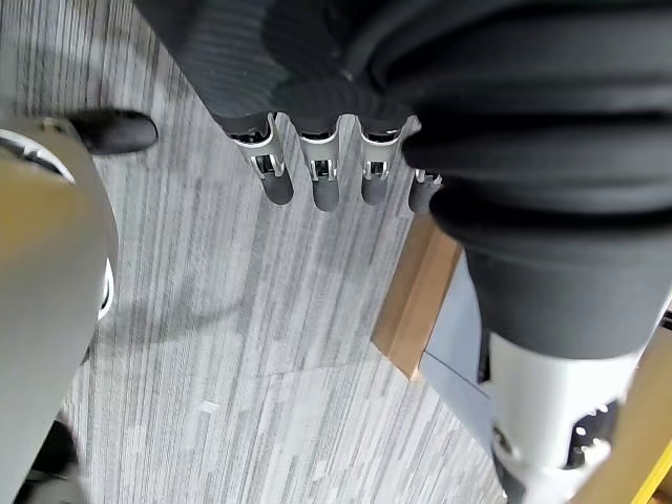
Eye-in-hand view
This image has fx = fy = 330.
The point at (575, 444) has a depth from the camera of 6.7 cm.
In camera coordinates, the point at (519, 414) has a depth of 7.2 cm.
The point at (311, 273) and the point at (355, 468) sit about 74.6 cm from each other.
